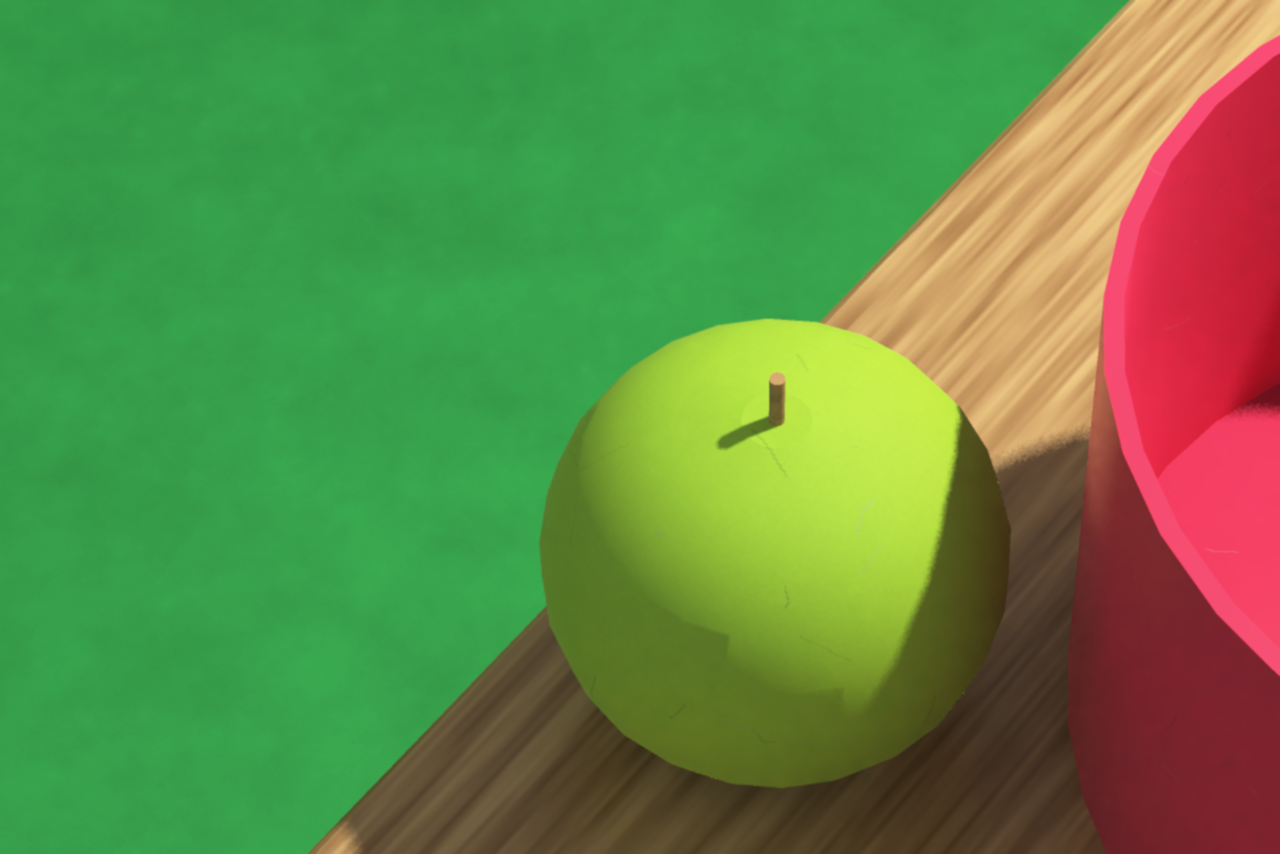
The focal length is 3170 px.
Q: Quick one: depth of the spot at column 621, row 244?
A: Approx. 154.1cm
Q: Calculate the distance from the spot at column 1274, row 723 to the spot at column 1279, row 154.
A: Approx. 12.1cm
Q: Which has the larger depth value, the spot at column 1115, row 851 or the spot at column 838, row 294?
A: The spot at column 838, row 294
